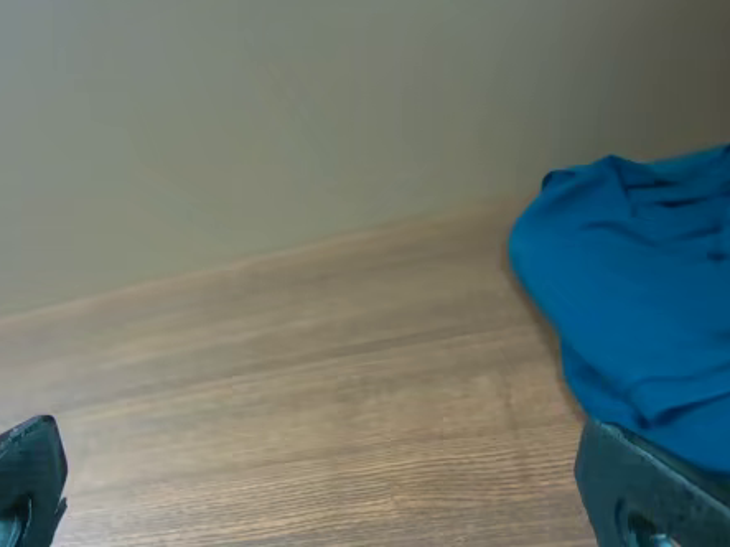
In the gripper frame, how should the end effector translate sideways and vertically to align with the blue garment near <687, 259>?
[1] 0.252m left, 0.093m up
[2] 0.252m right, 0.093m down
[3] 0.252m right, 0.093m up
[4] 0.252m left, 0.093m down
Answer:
2
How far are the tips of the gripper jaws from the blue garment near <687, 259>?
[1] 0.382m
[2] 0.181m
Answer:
1
